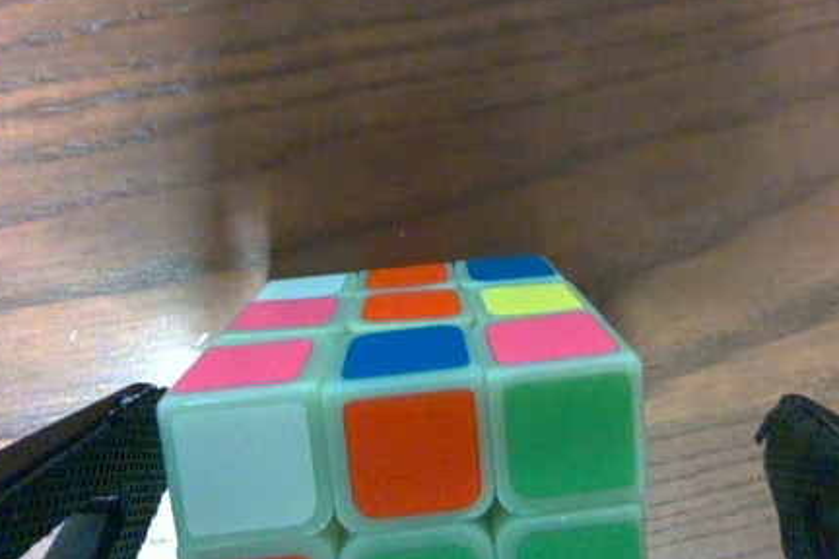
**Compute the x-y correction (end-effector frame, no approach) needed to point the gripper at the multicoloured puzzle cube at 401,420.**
left: 0.3 inches, then up: 0.8 inches

